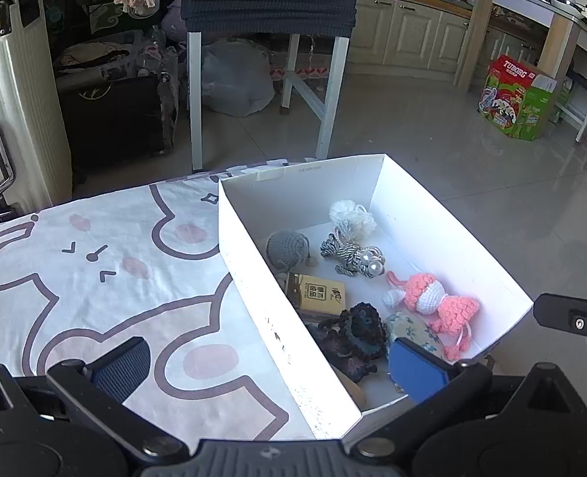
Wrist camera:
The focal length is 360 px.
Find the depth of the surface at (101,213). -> ~51.7 cm
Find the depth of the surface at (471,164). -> ~120.7 cm
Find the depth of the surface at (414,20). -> ~162.1 cm
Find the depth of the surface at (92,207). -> ~52.1 cm
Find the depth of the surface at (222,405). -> ~34.2 cm
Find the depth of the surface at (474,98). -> ~185.4 cm
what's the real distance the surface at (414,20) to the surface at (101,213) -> ~185.4 cm
